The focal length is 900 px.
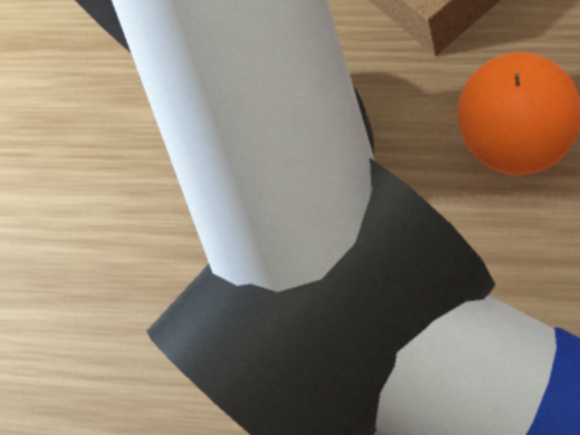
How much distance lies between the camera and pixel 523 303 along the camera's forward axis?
1.592 feet

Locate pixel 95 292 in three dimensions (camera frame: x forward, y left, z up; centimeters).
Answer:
(55.6, 11.5, -4.4)

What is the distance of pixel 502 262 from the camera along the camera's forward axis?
497 mm

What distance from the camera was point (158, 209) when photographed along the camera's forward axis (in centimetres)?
56.7

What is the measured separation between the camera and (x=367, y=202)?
269 mm

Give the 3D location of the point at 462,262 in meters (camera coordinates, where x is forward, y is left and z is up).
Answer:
(0.272, -0.053, -0.014)

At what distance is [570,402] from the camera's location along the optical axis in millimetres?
267

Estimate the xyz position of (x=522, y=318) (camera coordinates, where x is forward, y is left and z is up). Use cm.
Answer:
(28.7, -7.5, -3.3)

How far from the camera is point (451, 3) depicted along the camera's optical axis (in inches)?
20.73

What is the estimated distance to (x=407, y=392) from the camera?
27.0cm

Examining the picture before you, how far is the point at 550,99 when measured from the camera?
1.516 ft

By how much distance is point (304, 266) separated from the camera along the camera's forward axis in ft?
0.862
